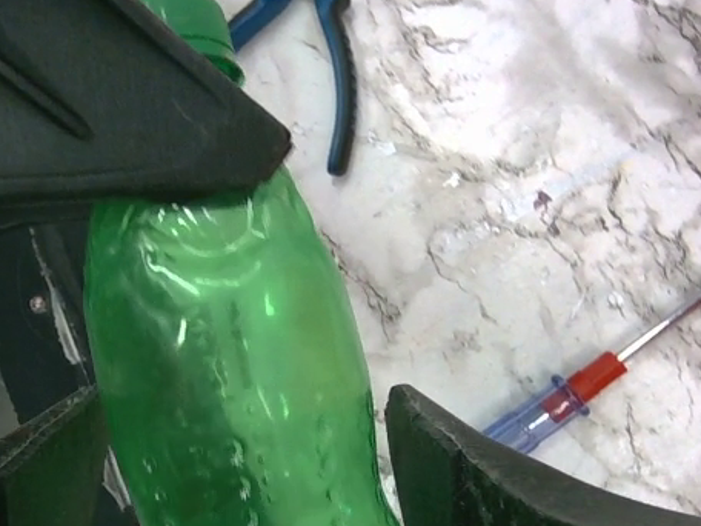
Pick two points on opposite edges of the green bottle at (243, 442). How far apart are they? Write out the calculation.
Real span ~ 5.2 cm
Opposite edges: (121, 467), (373, 417)
Span in pixels = sqrt((373 - 121)**2 + (467 - 417)**2) = 257 px
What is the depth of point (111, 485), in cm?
37.8
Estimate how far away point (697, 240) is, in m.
0.286
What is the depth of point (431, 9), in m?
0.334
